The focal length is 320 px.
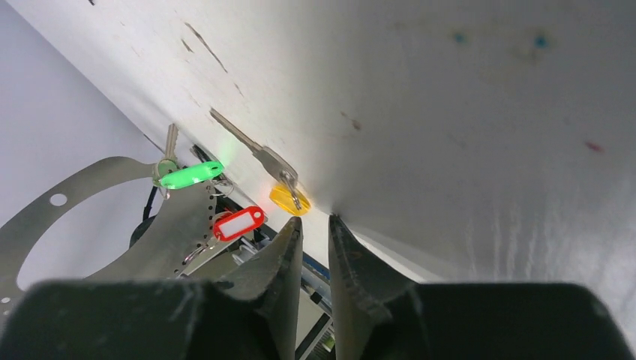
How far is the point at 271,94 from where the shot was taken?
0.313 ft

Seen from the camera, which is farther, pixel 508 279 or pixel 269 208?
pixel 269 208

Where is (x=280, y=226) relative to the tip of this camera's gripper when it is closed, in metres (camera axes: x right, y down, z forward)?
(-0.036, 0.024, 0.167)

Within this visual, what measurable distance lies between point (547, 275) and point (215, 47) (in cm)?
10.5

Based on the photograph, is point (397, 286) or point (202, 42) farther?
point (202, 42)

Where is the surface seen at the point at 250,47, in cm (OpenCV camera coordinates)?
(-1.7, -3.5, 8.3)

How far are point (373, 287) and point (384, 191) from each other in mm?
32

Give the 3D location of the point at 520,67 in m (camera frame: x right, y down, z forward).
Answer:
(0.025, -0.014, 0.039)

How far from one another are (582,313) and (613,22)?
0.028 metres

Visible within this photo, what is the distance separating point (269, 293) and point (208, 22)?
0.240 ft

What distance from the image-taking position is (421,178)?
7.5cm

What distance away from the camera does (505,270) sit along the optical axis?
0.265 ft

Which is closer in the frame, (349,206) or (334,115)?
(334,115)

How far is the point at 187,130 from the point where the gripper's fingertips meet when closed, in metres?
0.157

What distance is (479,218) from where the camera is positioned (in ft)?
0.235

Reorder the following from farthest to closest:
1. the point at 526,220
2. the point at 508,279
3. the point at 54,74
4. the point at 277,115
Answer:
1. the point at 54,74
2. the point at 277,115
3. the point at 508,279
4. the point at 526,220

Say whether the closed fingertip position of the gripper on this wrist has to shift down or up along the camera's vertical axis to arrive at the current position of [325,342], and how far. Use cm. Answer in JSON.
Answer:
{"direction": "down", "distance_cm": 129.9}

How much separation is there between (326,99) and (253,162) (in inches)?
4.43

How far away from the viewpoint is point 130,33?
160 mm

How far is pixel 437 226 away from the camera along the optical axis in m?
0.088

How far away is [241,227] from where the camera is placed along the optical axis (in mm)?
295

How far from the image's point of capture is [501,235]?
0.071m

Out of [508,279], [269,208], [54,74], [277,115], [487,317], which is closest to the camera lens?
[487,317]

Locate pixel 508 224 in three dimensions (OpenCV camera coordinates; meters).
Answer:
(0.039, 0.009, 0.066)

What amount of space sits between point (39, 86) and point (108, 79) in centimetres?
30.4

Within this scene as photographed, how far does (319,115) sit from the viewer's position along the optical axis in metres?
0.085

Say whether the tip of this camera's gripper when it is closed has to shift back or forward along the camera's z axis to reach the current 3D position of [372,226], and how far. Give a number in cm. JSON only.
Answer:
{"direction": "back", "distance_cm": 2.7}
